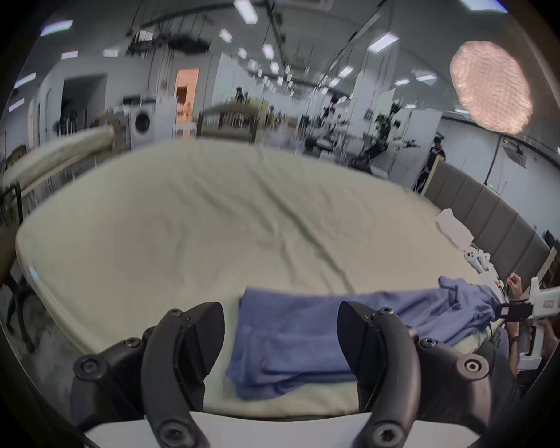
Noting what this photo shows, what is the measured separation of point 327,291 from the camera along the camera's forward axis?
0.249 meters

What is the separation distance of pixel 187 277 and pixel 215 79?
25.167ft

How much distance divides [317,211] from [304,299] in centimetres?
27.2

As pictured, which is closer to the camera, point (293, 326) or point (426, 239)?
point (293, 326)

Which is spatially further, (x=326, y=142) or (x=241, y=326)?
(x=326, y=142)

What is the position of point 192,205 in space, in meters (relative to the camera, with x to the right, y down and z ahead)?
(-0.197, -0.042, 0.359)

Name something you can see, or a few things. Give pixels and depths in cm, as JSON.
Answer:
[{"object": "shirt", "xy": [292, 338], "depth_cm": 18.1}]

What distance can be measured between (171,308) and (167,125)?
3092mm

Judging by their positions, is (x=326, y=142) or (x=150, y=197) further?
(x=326, y=142)

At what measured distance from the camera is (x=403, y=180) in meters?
2.712

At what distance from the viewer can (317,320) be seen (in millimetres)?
204

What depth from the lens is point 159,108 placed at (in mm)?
1765

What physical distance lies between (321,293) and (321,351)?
3.53 inches

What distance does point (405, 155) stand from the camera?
266.9 cm

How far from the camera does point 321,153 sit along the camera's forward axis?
11.221 feet

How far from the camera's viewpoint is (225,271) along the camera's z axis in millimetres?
244

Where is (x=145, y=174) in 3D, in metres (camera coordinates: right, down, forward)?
(-0.440, -0.163, 0.446)

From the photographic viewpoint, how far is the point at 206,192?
415 mm
